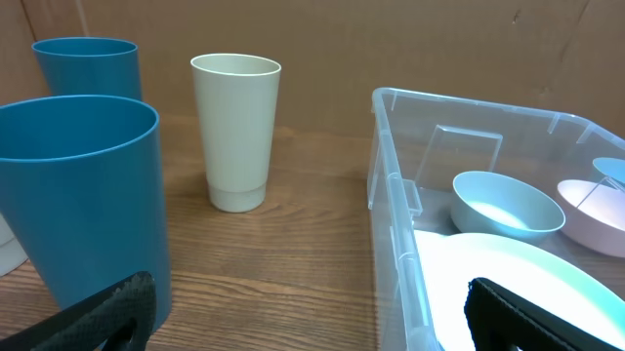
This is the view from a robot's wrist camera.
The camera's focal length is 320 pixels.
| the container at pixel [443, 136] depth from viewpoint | 42.8 cm. |
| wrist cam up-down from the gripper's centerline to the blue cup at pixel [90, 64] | Up 3.7 cm. |
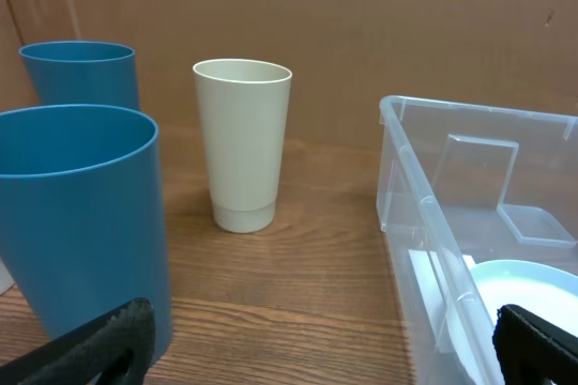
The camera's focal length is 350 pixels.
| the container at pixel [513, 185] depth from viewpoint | 45.3 cm. |
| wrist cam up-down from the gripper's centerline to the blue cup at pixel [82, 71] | Up 3.7 cm. |
